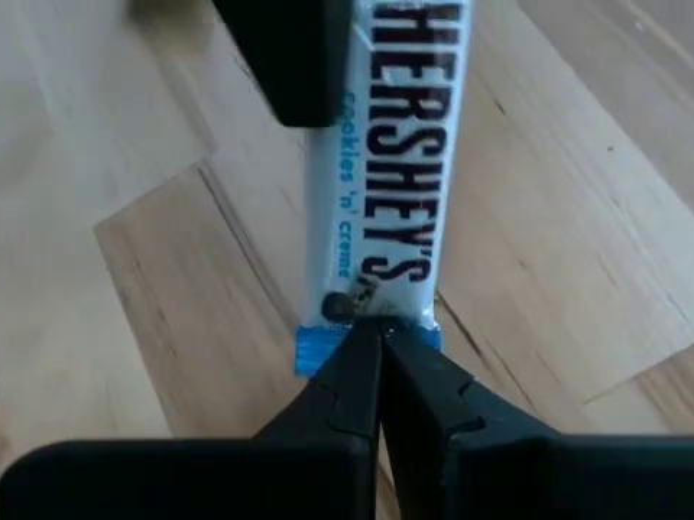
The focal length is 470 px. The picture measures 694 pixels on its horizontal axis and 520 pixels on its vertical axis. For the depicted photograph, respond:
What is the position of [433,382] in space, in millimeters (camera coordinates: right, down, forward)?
(14, 19, 74)

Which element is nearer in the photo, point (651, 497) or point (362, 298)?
point (651, 497)

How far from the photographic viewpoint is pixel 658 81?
10.4 centimetres

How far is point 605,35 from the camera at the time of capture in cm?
10.8

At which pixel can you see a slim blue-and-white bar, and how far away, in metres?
[395,159], 0.084 metres

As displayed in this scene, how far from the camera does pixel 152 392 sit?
0.108 m

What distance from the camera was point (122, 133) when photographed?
0.403 ft

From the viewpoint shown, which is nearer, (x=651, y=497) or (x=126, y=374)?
(x=651, y=497)

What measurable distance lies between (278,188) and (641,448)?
93mm

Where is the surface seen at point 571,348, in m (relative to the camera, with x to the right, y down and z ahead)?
(0.046, 0.018, 0.096)

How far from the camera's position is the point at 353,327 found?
101 millimetres

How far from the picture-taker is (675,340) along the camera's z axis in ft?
0.308

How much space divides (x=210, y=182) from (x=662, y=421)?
0.364ft

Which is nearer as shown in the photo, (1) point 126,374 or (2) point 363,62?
(2) point 363,62

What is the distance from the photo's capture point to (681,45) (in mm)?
104

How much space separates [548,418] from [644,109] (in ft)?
0.230

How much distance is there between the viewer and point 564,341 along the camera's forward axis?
97 mm
